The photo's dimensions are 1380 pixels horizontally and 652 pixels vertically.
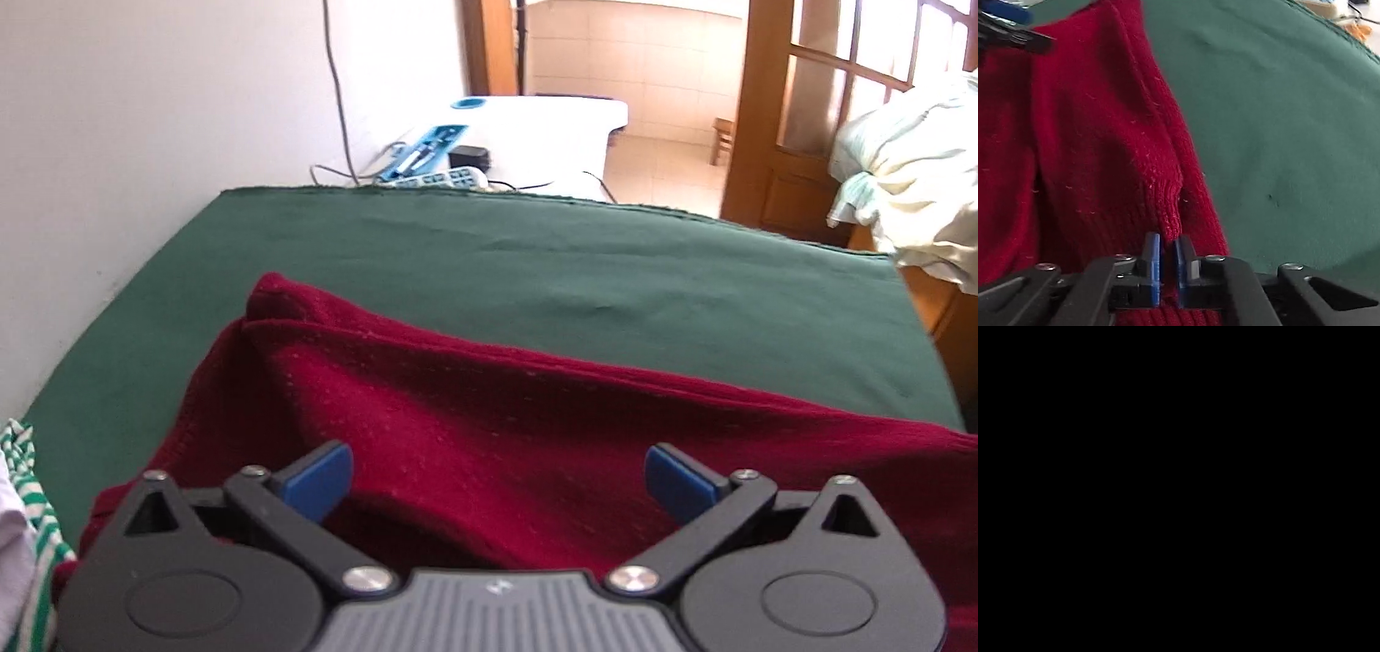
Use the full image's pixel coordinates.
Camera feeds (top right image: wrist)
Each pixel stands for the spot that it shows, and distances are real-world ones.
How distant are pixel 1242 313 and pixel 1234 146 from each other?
0.19 metres

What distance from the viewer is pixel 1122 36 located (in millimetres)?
332

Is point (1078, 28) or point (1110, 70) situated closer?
point (1110, 70)

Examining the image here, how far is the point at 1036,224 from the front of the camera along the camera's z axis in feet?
0.69

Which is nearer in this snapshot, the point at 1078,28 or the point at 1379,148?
the point at 1379,148

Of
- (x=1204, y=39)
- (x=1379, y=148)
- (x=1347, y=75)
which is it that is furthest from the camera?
(x=1204, y=39)

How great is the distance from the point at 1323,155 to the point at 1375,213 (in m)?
0.06

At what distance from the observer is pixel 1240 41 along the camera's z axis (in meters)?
0.35

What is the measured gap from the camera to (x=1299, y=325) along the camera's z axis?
0.242 ft

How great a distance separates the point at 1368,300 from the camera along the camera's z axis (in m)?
0.07

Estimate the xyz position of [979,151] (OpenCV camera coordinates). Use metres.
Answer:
(-0.171, -0.010, 0.271)

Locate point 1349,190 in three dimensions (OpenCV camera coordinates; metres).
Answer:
(0.108, 0.018, 0.206)

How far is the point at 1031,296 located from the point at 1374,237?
183 millimetres

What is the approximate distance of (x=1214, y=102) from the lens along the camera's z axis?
29.2 centimetres

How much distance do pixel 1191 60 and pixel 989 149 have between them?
0.688 feet

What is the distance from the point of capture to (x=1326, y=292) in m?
0.08

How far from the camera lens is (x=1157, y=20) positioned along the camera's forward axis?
0.44m
